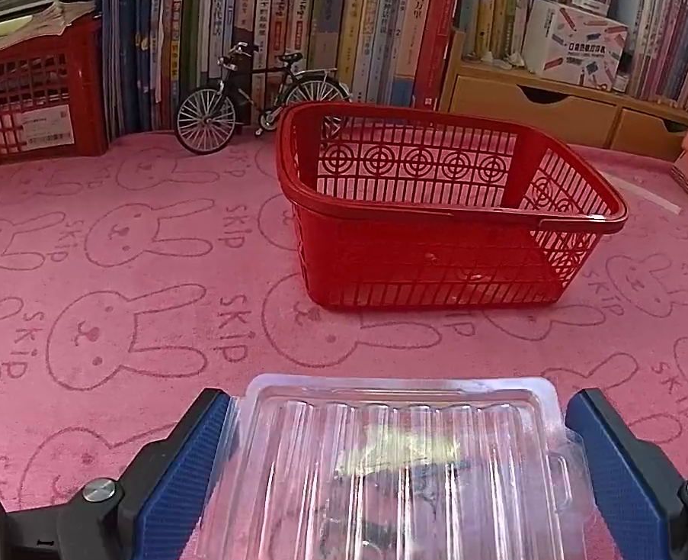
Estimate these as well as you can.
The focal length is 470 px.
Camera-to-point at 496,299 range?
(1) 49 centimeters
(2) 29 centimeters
(2)

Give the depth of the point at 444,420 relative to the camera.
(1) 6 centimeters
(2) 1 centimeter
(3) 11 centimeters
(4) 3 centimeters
(3)

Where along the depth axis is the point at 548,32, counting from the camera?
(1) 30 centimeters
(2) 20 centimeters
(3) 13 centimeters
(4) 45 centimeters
(4)

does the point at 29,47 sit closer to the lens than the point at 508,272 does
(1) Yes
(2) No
(2)

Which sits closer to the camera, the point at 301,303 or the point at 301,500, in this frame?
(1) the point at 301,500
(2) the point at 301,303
(1)

